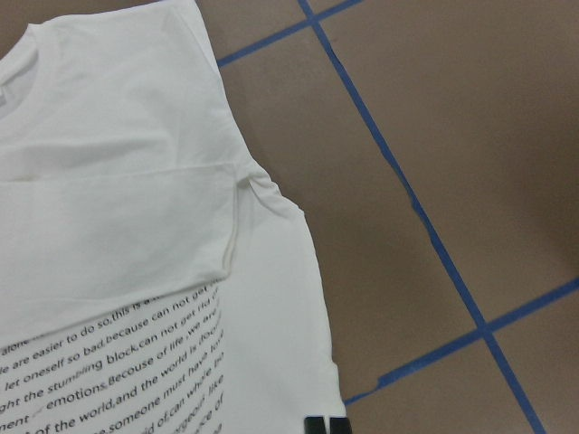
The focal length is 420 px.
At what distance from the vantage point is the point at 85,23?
1.734ft

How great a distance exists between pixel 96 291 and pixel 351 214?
0.934 feet

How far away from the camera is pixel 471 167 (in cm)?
45.4

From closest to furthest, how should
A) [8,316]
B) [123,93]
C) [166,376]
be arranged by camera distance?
1. [166,376]
2. [8,316]
3. [123,93]

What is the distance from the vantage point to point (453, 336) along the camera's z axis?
0.418 meters

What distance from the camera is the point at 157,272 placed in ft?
1.475

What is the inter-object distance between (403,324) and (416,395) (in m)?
0.068

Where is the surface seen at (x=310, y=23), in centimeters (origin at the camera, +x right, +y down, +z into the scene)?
(2.4, -23.3, 50.6)

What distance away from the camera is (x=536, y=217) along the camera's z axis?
438 mm

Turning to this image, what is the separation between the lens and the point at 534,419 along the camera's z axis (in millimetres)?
398

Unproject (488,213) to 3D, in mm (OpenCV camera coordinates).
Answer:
(209, -2, 442)

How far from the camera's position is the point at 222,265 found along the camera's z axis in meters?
0.447

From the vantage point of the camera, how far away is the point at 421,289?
0.430 metres

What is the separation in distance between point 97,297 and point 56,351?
6.6 centimetres

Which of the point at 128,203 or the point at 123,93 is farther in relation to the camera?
the point at 123,93

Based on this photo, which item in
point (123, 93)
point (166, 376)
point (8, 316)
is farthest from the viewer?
point (123, 93)

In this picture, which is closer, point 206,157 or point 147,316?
point 147,316

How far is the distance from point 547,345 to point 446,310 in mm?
101

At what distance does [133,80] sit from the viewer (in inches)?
19.69

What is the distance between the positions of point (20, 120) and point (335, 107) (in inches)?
14.77

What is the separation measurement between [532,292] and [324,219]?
0.731 feet

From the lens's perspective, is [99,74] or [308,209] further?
[99,74]

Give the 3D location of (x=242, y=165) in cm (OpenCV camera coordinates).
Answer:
(-5.3, -5.6, 46.7)
